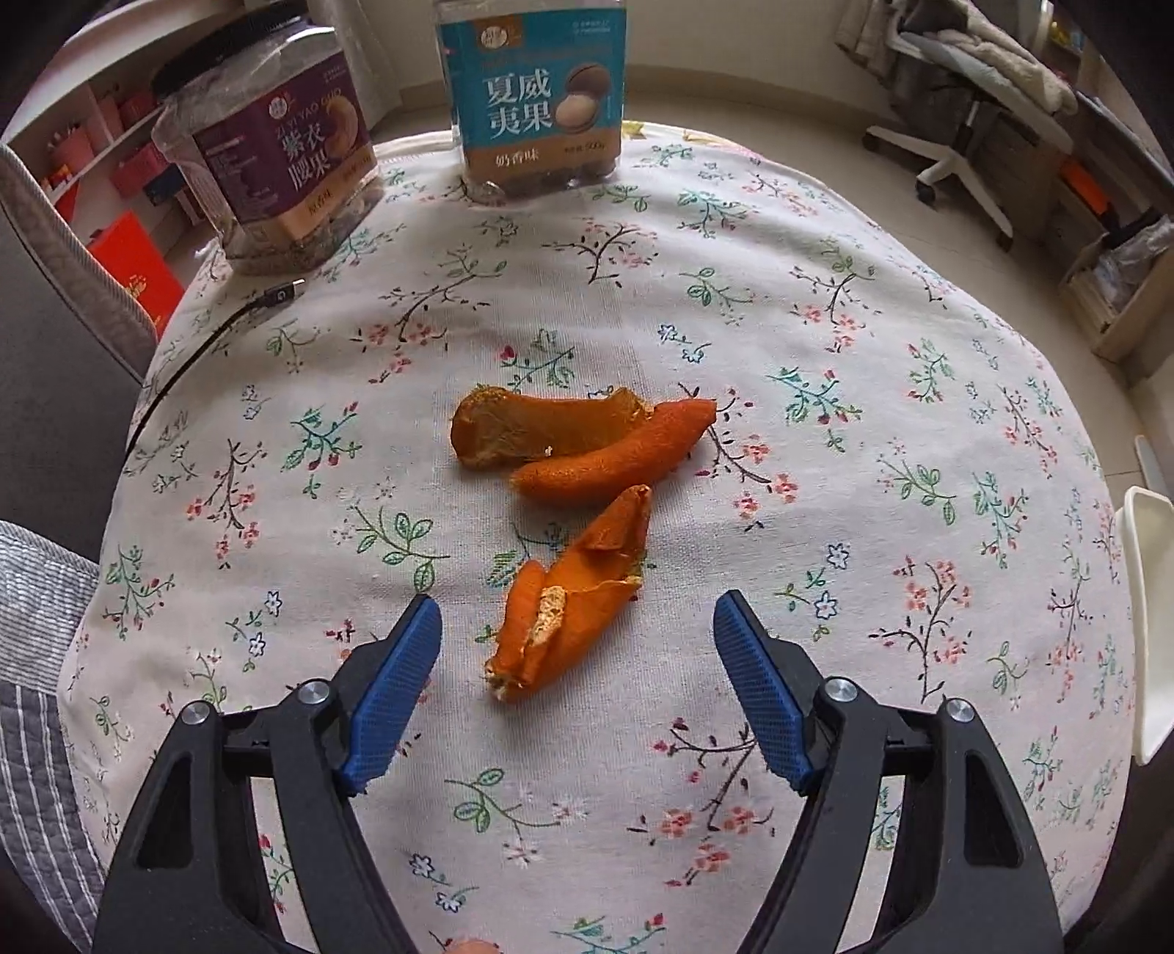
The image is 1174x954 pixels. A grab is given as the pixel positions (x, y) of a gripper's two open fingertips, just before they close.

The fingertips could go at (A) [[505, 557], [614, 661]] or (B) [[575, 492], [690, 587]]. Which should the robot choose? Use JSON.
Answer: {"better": "A", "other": "blocked"}

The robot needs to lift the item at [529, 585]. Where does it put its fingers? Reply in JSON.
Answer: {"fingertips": [[489, 552], [652, 645]]}

